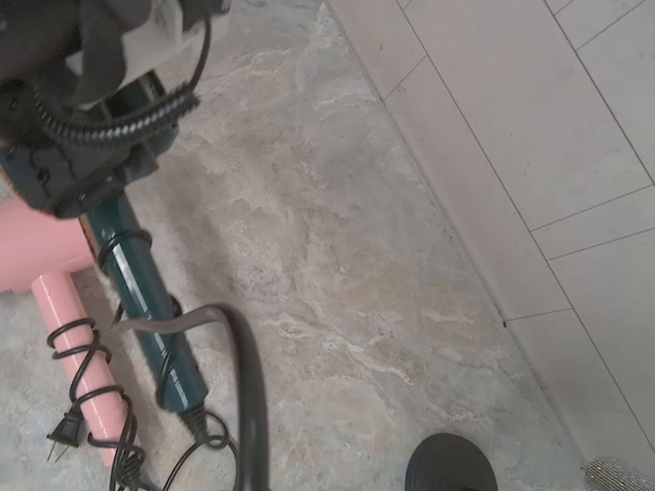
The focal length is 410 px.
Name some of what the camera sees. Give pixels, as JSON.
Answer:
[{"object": "cord", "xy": [235, 452]}]

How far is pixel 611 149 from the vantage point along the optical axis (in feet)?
1.558

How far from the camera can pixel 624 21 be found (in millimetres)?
432

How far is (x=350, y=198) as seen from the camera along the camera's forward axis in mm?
548

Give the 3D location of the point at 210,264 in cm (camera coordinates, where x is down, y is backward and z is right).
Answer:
(2.0, -43.7, -13.0)

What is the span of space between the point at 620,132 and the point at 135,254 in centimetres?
45.9

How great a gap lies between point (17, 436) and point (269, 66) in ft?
1.590

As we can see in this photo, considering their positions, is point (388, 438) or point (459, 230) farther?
point (459, 230)

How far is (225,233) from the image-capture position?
17.92 inches

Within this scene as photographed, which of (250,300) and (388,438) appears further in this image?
(388,438)

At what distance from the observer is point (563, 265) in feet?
1.802

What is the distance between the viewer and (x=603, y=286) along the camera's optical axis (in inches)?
20.81

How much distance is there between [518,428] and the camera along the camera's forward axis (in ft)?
1.861

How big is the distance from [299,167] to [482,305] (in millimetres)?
295

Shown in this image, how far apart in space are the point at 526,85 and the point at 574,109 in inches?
2.04

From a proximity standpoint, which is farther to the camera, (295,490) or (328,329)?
(328,329)

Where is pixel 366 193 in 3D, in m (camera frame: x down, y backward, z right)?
(-0.060, -0.561, 0.045)

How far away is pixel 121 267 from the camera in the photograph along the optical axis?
262mm
